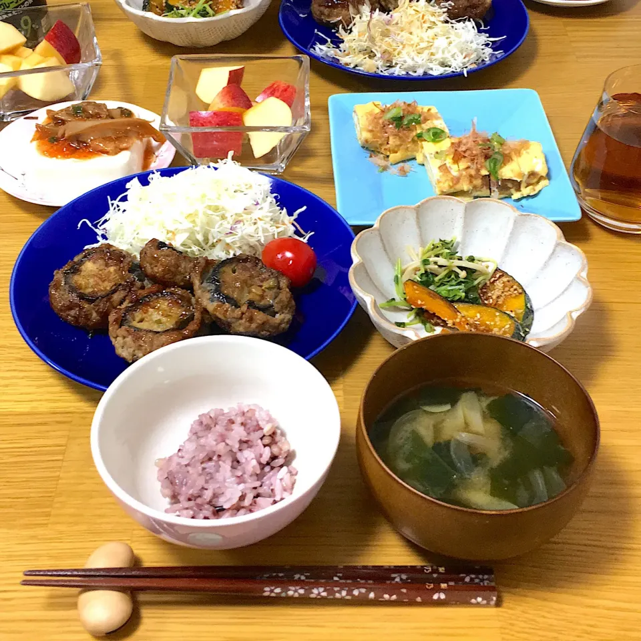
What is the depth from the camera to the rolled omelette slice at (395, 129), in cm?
67.3
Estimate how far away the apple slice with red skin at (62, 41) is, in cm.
75.0
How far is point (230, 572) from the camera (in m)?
0.442
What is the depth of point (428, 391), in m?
0.433
